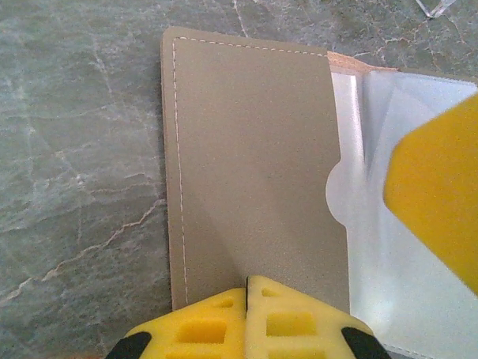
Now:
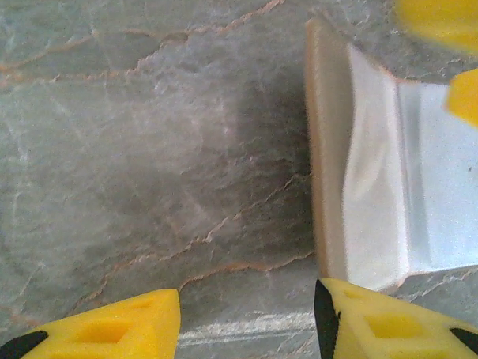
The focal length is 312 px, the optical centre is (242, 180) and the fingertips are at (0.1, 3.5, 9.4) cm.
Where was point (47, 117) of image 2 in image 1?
out of view
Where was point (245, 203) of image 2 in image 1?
[65, 252]
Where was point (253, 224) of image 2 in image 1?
[81, 286]
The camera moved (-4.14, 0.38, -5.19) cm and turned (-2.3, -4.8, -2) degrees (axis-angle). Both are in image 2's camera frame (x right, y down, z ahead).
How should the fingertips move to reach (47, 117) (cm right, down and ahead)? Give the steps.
In image 1: out of view, so can't triangulate
Depth by eye ≈ 11.6 cm
Right of the camera ≈ -7.4 cm
Down from the camera ≈ -2.4 cm
From the fingertips = (right, down, depth) − fingertips = (-7.4, -2.4, 11.6) − (0.1, 3.5, 9.4) = (-7.5, -5.9, 2.2) cm
Between the fingers? no
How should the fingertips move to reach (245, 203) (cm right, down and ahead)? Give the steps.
In image 1: (65, 252)
Lens distortion: small
Corrected for the turn = (65, 252) rotated by (2.3, 4.8, 2) degrees = (97, 231)
Disparity in x = 97 − 245 = -148 px
Pixels from centre = 97 − 242 = -145 px
Depth = (focal length × move right − pixels from centre × move ahead) ÷ disparity = (312 × (-4.14) − (-145) × (-5.19)) ÷ (-148) = (-1291.68 − 752.55) ÷ (-148) = -2044.23 ÷ (-148) = 13.8 cm
Right of the camera = (x − centre x) × depth ÷ focal length = (245 − 242) × 13.8 ÷ 312 = 0.1 cm
Down from the camera = (y − centre y) × depth ÷ focal length = (203 − 180) × 13.8 ÷ 312 = 1.0 cm
From the fingertips = (right, down, depth) − fingertips = (0.1, 1.0, 13.8) − (0.1, 3.5, 9.4) = (0.0, -2.5, 4.4) cm
Between the fingers? no
